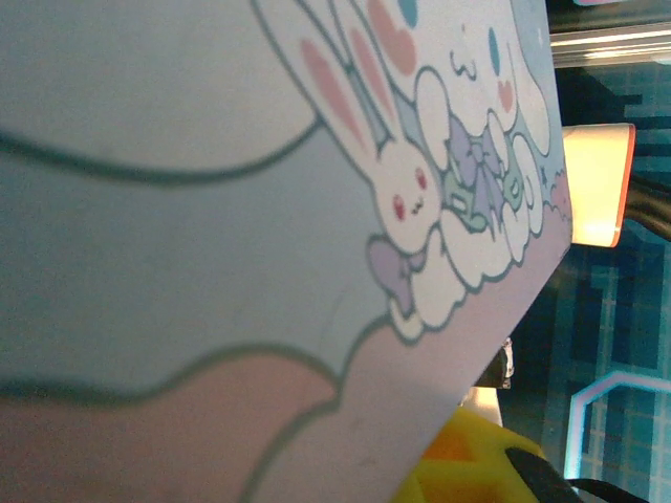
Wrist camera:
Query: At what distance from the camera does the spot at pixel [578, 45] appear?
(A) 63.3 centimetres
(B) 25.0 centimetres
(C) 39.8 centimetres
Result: A
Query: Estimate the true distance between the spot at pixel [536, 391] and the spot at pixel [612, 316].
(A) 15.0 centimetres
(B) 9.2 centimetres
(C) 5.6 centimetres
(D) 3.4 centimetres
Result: A
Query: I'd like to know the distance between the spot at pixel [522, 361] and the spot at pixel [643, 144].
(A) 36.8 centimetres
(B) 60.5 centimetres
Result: A
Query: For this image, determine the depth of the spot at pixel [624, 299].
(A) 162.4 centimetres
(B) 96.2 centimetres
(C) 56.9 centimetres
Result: C
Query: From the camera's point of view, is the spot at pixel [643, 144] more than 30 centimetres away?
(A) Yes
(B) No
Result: A
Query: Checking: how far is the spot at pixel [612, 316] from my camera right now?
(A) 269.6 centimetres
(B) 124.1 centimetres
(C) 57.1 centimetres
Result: C
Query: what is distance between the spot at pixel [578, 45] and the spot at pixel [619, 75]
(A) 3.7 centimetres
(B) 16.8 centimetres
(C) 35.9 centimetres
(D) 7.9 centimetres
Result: D
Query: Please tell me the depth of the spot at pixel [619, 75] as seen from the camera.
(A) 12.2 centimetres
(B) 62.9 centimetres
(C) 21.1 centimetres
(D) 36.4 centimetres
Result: B
